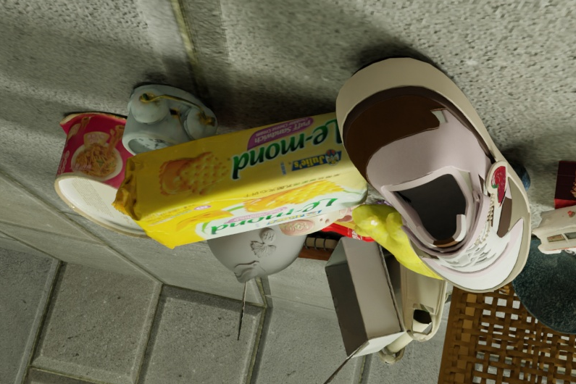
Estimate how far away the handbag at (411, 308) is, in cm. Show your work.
Endpoints: (389, 254), (384, 362)
Physical size ≈ 17.5 cm
Apparent size = √((389 − 384)² + (362 − 254)²) = 108 px
Focal length ≈ 660 px
Depth = focal length × physical size ÷ apparent size = 660 × 17.5 ÷ 108 = 106.9 cm
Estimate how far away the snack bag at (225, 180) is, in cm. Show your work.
Endpoints: (116, 208), (349, 158)
Physical size ≈ 22.5 cm
Apparent size = √((349 − 116)² + (208 − 158)²) = 238 px
Depth = focal length × physical size ÷ apparent size = 660 × 22.5 ÷ 238 = 62.4 cm
